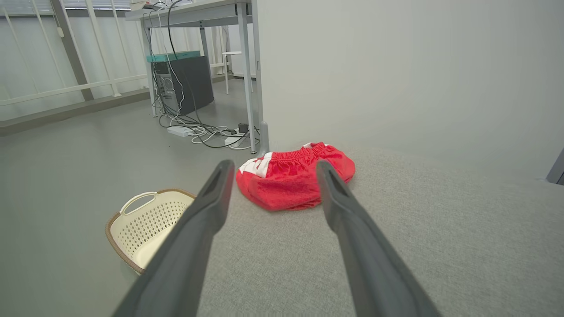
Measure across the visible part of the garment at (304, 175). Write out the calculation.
Real span ≈ 19.4 cm
Endpoints: (241, 191), (354, 164)
Span in the image = √((354 − 241)² + (191 − 164)²) = 116 px
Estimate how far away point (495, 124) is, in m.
0.575
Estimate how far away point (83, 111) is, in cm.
215.7
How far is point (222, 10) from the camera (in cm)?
104.1
